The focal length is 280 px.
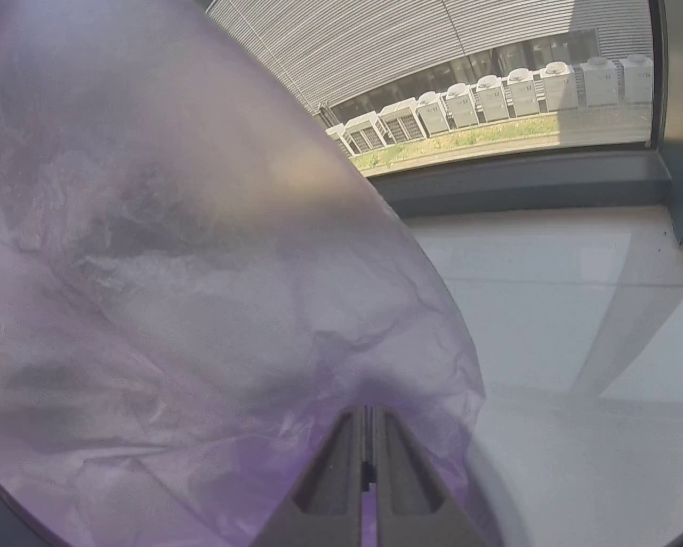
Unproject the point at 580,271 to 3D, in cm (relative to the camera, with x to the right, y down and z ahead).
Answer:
(31.6, 0.0, 29.1)

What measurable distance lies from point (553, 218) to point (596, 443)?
32.0 centimetres

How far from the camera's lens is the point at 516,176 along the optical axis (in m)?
0.38

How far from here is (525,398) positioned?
26.2 centimetres

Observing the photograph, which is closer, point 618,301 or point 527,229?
point 618,301

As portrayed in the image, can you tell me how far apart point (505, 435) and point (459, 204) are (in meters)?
0.36

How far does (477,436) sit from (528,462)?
2.61 inches

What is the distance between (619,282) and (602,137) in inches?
9.48

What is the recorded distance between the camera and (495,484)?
230 millimetres

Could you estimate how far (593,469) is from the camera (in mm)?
176

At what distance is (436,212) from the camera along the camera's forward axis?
1.619 feet

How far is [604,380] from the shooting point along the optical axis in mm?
214

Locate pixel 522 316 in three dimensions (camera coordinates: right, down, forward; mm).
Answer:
(234, 58, 314)

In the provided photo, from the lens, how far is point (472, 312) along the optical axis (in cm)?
36.2

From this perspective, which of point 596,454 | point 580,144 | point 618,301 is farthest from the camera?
point 580,144

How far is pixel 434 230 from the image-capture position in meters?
0.49

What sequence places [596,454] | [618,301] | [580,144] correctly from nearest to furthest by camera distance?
[596,454] < [618,301] < [580,144]

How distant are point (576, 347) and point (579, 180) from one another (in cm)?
24.0

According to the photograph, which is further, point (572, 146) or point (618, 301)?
point (572, 146)

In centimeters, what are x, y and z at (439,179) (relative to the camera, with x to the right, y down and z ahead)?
(18.0, -17.5, 48.0)

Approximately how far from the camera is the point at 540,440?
227mm

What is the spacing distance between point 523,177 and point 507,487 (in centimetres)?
42.6
